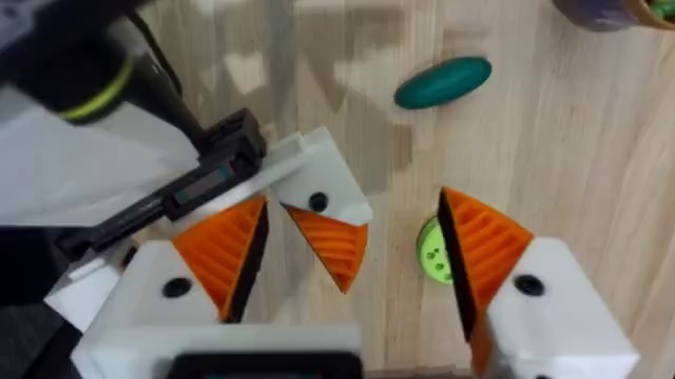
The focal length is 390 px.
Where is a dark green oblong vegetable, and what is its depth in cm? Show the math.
Location: (458, 75)
Endpoints: (396, 104), (489, 63)
Apparent size = sqrt((489 - 396)^2 + (104 - 63)^2) = 102 px
Real size ≈ 8.9 cm
Depth = focal length * real size / apparent size = 390 * 8.9 / 102 = 34.0 cm
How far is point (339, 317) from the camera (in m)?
0.460
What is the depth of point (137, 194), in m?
0.167
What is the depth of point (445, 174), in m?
0.408
